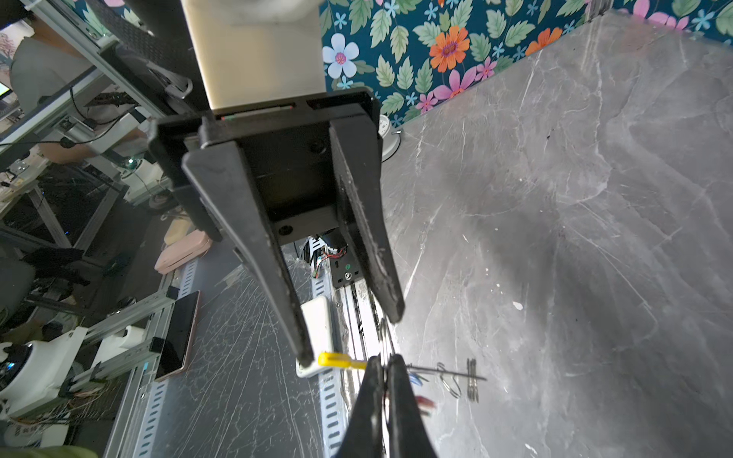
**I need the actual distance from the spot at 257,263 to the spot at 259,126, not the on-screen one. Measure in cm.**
5.4

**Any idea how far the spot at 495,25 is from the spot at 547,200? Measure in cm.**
47.1

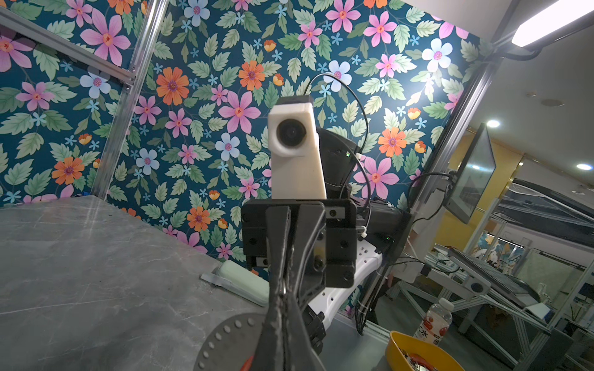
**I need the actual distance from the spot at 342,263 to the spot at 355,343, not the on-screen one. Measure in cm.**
60.1

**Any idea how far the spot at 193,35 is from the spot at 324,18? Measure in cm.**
42.8

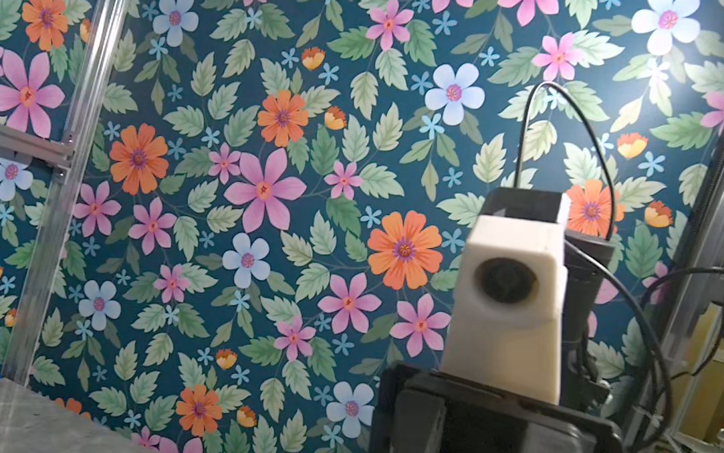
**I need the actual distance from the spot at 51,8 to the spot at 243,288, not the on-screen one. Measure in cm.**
51.6

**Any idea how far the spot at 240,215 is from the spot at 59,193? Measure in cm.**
34.5

